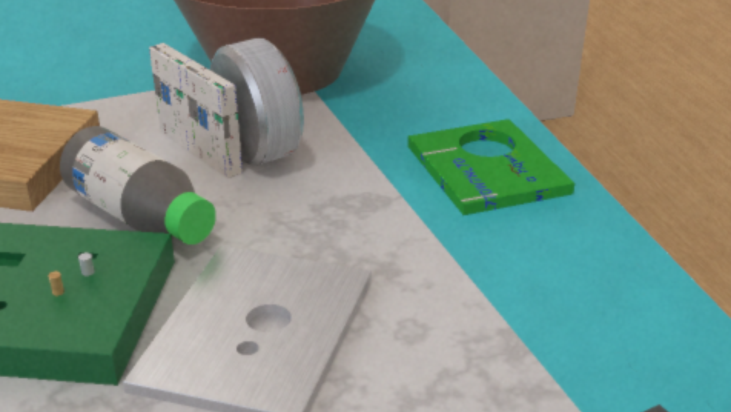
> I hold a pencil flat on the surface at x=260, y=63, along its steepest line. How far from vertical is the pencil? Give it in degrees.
63
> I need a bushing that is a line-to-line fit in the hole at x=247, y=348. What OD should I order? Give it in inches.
0.5
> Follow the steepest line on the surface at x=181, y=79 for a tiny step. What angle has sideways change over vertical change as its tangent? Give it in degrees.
0
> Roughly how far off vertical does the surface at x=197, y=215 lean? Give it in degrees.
0
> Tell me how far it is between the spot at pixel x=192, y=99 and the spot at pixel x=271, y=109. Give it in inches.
2.7
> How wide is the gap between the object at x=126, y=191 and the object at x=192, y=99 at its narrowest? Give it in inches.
2.0
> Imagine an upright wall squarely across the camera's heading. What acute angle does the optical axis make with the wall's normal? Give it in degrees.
32
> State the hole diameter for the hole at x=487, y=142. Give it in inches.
1.6
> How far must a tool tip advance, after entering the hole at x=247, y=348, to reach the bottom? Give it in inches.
0.2
